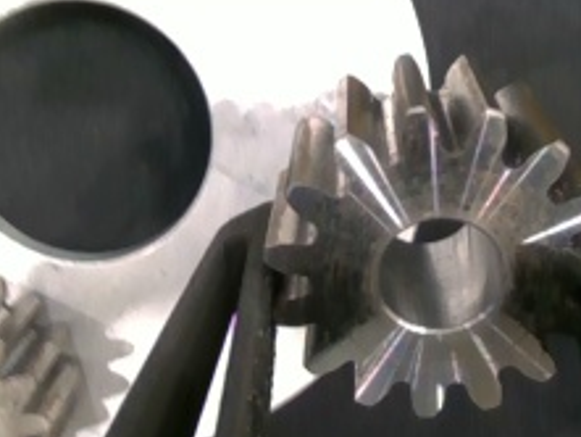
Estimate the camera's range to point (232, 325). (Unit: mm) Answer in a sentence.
The camera sees point (232, 325) at a depth of 97mm.
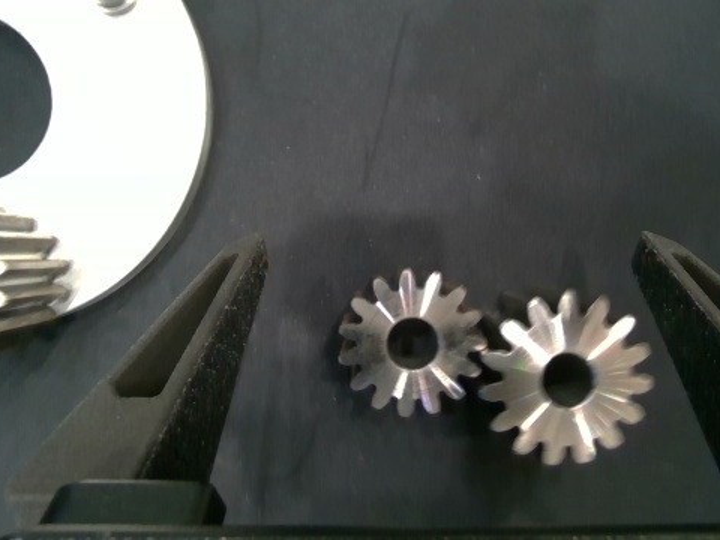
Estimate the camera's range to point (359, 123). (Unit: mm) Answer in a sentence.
The camera sees point (359, 123) at a depth of 160mm.
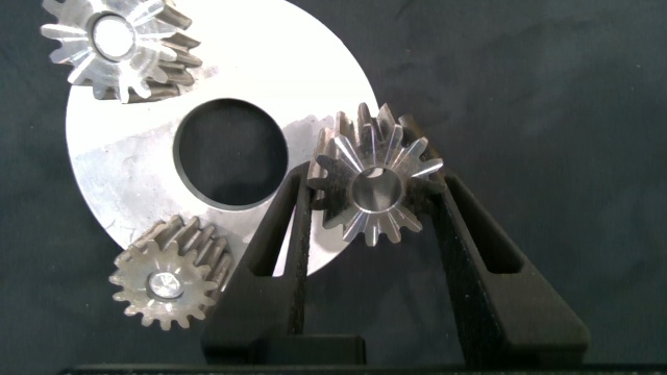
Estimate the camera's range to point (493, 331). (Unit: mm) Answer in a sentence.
The camera sees point (493, 331) at a depth of 67mm.
